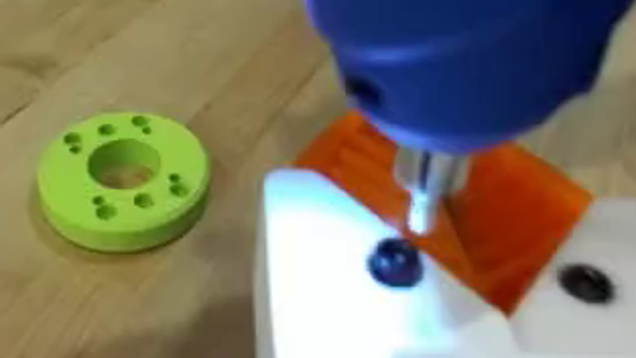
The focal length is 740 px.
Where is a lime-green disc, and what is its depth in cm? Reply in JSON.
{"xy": [124, 163], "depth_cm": 40.3}
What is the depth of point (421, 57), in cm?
11.6
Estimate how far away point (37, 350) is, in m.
0.319
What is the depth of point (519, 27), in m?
0.109
